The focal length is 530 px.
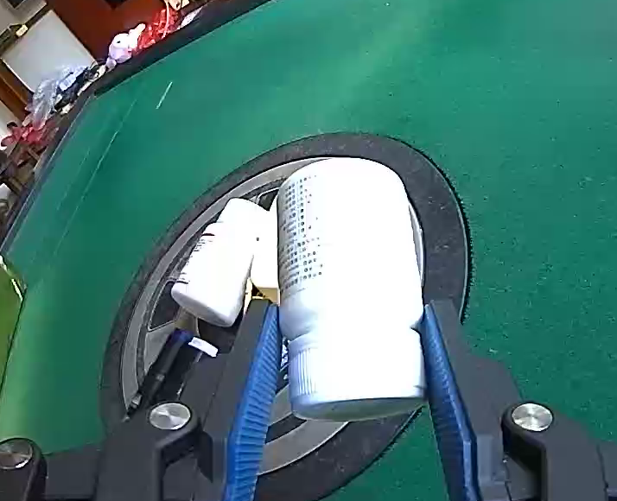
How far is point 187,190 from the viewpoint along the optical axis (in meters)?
0.376

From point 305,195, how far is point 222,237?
13.9 cm

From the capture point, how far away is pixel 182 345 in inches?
9.70

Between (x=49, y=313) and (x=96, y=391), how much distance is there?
12.5 cm

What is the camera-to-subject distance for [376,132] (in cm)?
29.1

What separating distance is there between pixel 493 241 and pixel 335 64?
209 millimetres

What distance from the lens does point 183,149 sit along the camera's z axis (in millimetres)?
417

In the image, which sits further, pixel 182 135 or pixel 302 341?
pixel 182 135

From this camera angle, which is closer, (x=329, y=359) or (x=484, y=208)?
(x=329, y=359)

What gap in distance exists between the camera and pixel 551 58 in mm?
245

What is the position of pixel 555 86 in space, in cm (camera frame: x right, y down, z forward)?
(12.1, -7.9, 23.3)

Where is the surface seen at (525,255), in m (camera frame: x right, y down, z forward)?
(0.084, 0.003, 0.196)

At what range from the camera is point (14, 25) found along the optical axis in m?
2.187

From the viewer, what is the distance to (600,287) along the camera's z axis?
0.169 meters

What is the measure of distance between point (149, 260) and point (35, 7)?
7.954ft

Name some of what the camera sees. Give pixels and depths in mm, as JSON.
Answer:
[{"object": "white pill bottle", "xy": [348, 290], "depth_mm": 106}]

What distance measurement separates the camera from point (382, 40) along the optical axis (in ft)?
1.139

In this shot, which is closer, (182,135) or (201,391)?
(201,391)
